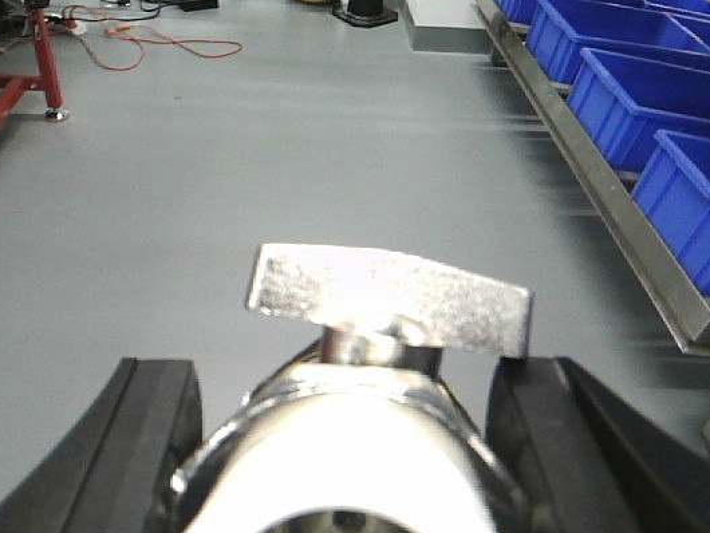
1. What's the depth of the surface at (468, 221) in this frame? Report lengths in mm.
About 1951 mm.
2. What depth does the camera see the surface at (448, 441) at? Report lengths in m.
About 0.102 m.
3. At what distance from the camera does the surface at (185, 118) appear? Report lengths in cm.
About 227.7 cm.
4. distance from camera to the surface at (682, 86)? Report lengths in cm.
About 177.3 cm.
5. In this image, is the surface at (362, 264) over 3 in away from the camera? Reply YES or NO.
YES.
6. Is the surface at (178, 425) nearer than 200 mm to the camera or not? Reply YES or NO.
YES.
